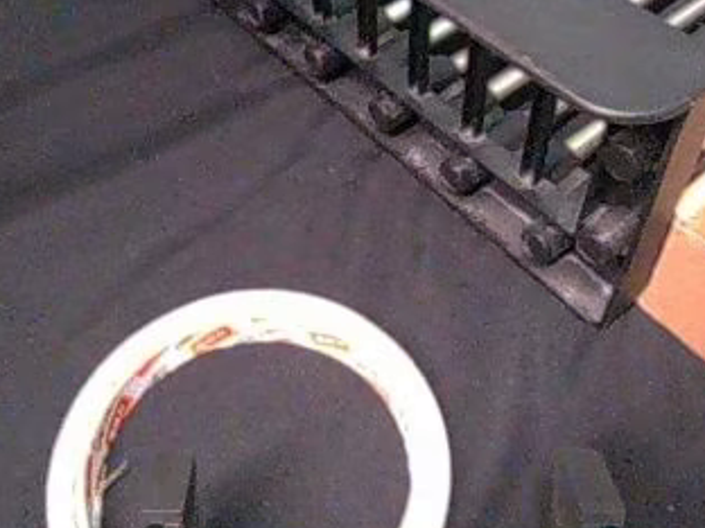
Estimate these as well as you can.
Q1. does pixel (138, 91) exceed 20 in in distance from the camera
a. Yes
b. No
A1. b

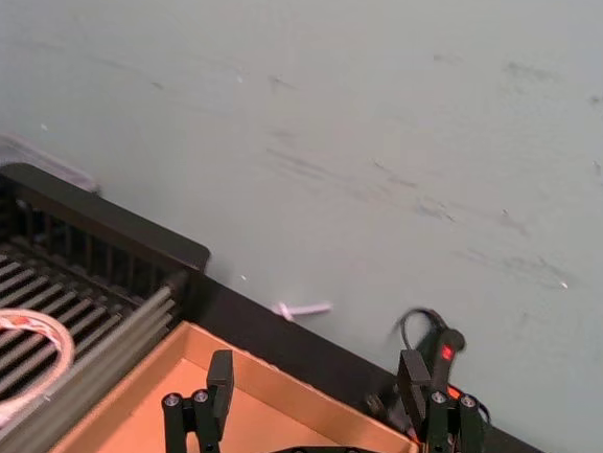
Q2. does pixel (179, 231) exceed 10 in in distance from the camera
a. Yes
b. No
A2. a

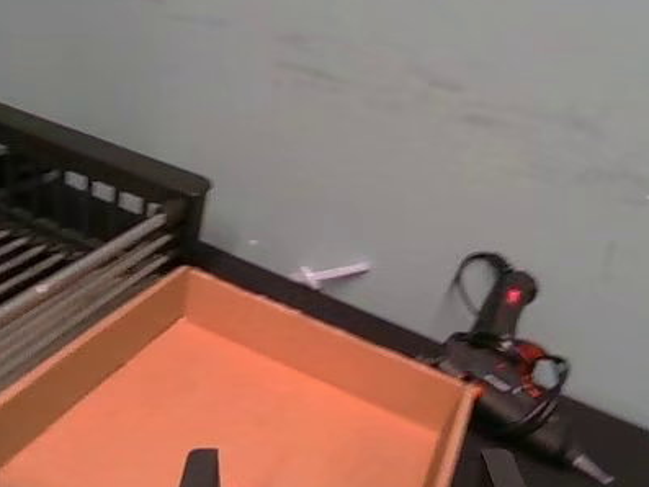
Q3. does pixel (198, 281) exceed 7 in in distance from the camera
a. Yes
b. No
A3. a

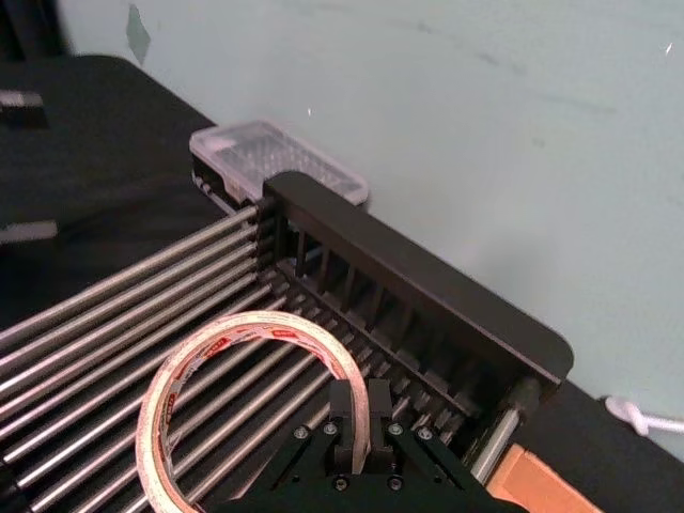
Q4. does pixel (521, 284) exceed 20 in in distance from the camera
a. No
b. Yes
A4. a

